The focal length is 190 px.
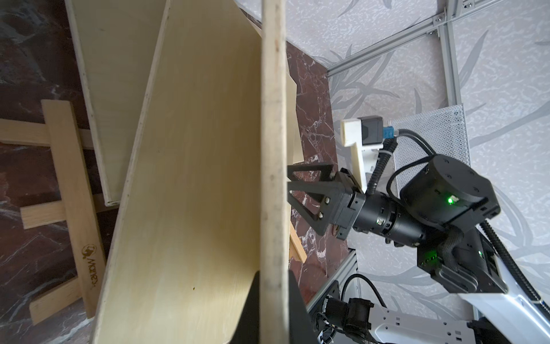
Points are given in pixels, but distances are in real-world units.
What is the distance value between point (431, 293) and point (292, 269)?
1.900 ft

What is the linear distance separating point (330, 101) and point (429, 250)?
72.8 cm

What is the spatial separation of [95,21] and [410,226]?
1.316ft

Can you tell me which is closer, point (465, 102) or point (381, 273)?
point (465, 102)

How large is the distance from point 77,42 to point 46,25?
10.1cm

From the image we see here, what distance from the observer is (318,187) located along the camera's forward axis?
0.783 feet

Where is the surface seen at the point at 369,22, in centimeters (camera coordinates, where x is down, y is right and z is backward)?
(-43.0, 29.8, -59.8)

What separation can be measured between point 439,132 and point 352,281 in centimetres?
59.5

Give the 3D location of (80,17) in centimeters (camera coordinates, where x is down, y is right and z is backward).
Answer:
(-12.3, -16.6, -16.5)

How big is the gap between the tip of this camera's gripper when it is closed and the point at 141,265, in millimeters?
108

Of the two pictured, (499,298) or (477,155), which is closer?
(499,298)

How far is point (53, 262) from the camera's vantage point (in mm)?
198

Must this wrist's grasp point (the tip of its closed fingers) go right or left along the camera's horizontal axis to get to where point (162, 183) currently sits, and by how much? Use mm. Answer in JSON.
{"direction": "left", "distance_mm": 91}

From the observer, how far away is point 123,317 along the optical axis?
0.13 m

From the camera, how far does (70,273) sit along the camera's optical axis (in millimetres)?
207

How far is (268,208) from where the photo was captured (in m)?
0.07

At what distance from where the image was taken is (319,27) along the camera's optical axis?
584 millimetres

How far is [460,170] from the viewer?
216mm

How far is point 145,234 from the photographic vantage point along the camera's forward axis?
0.14 m

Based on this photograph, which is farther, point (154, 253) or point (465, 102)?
point (465, 102)

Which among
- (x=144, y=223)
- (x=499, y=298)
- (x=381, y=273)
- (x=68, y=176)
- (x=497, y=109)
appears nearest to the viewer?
(x=144, y=223)

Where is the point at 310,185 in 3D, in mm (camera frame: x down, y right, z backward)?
(17, 46, -242)

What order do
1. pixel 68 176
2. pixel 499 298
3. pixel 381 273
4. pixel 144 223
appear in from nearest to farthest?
pixel 144 223 < pixel 68 176 < pixel 499 298 < pixel 381 273

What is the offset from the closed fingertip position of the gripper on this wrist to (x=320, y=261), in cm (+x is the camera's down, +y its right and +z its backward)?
(21.9, 14.5, -51.4)

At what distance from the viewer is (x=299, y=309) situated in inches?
2.68

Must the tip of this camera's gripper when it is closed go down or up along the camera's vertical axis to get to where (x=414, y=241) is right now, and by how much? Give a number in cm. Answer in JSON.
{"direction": "down", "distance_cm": 3.8}

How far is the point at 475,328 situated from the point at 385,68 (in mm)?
728
